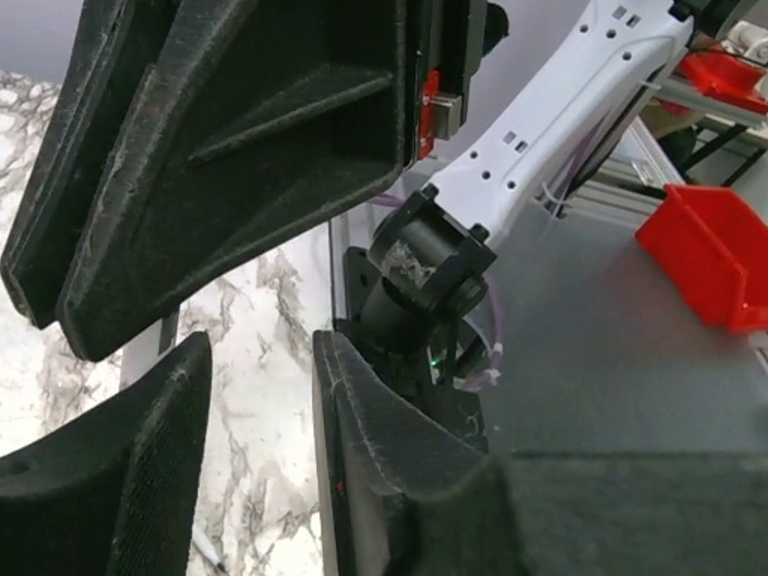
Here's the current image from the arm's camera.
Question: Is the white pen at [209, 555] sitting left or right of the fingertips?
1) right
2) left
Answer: 2)

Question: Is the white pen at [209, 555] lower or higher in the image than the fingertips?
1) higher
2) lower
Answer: 2)

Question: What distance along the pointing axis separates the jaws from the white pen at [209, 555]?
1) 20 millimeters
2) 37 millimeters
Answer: 2)

